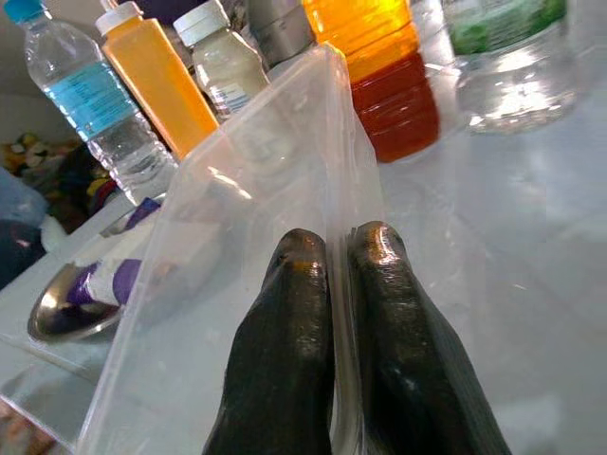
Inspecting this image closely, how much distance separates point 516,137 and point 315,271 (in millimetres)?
208

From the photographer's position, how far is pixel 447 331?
2.44 inches

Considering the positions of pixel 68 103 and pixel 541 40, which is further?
pixel 68 103

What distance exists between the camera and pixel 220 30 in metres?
0.280

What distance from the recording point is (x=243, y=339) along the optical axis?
0.206ft

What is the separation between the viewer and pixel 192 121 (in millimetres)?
345

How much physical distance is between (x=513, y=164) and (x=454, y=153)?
39 mm

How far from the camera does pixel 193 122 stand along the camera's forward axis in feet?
1.133

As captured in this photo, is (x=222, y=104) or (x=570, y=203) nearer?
(x=570, y=203)

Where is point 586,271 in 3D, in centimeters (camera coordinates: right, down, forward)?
(10.2, 1.7, 13.9)

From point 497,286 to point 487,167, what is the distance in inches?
3.66

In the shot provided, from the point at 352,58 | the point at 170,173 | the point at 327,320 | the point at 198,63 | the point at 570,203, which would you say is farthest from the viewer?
the point at 170,173

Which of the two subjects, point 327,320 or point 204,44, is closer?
point 327,320

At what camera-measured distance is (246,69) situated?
0.288 meters

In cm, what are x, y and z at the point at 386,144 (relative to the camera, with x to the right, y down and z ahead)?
(5.7, -5.4, 26.3)

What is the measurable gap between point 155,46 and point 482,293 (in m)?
0.305

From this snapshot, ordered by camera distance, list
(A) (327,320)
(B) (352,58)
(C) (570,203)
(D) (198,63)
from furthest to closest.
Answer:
1. (D) (198,63)
2. (B) (352,58)
3. (C) (570,203)
4. (A) (327,320)

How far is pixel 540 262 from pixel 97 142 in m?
0.378

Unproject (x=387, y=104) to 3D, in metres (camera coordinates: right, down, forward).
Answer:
(0.054, -0.077, 0.247)

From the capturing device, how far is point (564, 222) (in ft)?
0.526

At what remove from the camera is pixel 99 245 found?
317 mm

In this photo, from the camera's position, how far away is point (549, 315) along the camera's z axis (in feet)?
0.435

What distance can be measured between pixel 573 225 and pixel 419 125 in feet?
0.395
